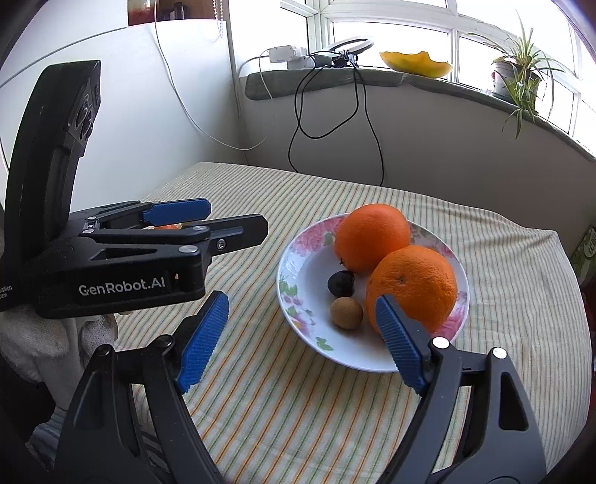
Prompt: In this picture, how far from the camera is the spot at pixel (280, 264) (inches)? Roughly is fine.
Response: 8 inches.

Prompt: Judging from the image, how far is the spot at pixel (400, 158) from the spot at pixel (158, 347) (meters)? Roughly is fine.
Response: 0.57 meters.

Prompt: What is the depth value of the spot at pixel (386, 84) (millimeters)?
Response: 399 millimeters.

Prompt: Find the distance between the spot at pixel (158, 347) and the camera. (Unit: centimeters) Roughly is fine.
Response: 6 centimeters.

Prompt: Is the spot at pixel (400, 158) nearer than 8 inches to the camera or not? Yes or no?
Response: No.

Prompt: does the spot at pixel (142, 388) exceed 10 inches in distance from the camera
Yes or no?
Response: No.

